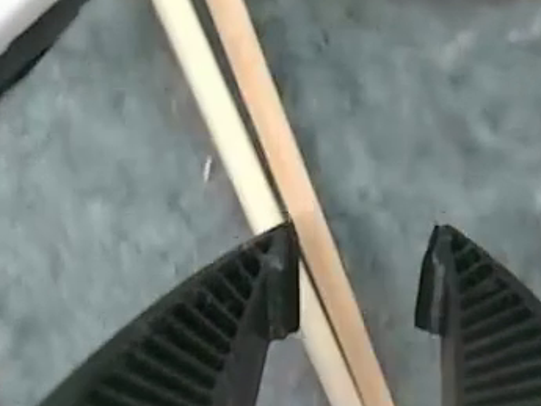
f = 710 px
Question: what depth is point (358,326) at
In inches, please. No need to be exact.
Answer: It's about 5 inches away.

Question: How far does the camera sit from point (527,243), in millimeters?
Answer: Around 132 millimeters.

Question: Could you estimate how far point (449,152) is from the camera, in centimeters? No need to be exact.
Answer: 13 centimeters, roughly.

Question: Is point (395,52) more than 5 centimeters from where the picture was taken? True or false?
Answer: True.

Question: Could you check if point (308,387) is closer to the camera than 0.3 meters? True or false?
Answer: True.

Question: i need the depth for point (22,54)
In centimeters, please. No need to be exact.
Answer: It's about 12 centimeters away.

